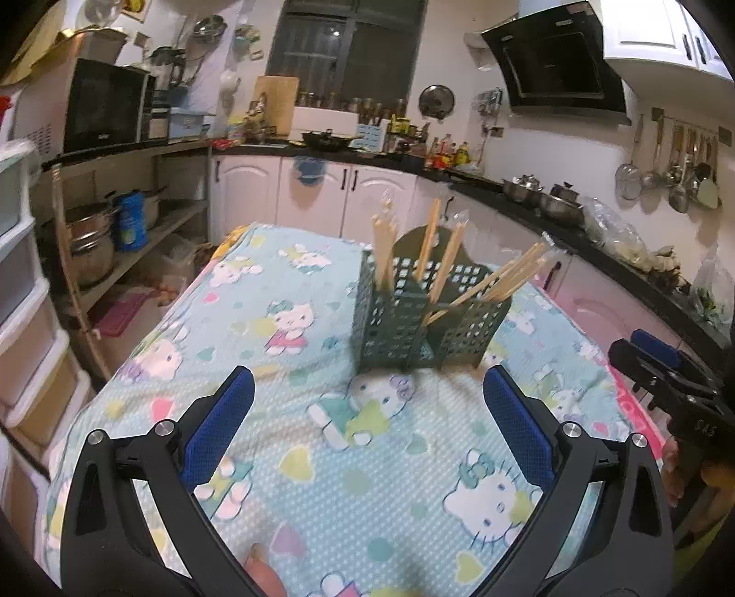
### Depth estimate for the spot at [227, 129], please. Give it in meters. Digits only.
1.644

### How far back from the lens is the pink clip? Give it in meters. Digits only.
Not found.

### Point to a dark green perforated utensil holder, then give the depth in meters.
[405, 330], 0.308 meters

